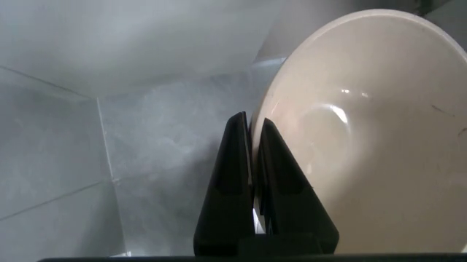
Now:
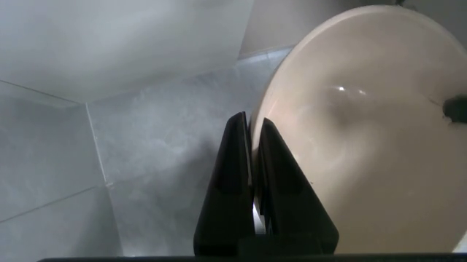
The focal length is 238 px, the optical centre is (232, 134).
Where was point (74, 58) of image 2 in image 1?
[94, 55]
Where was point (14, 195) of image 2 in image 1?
[25, 188]
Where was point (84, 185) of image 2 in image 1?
[91, 180]
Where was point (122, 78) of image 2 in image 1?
[136, 76]
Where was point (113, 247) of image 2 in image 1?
[116, 243]
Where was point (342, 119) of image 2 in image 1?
[379, 141]
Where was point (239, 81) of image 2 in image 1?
[251, 84]
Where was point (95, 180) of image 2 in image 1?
[102, 175]
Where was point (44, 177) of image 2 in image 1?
[54, 171]
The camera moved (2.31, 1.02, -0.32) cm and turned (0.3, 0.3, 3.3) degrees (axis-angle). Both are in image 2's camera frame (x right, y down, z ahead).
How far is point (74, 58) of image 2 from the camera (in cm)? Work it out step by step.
In image 1: (94, 55)
Lens distortion: small
With the camera's turn undone = (94, 55) rotated by (-0.3, -0.3, -3.3) degrees = (88, 64)
Disparity in x = 88 − 74 = 14 px
Pixels from centre = 88 − 232 = -144 px
Depth = (focal length × move right − pixels from centre × move ahead) / disparity = (238 × 2.31 − (-144) × (-0.32)) / 14 = (549.78 − 46.08) / 14 = 503.7 / 14 = 36.0 cm
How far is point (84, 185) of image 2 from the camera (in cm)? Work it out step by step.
In image 1: (91, 180)
Lens distortion: small
With the camera's turn undone = (91, 180) rotated by (-0.3, -0.3, -3.3) degrees = (92, 190)
Disparity in x = 92 − 84 = 8 px, too small to triangulate
Depth ≈ 57.4 cm
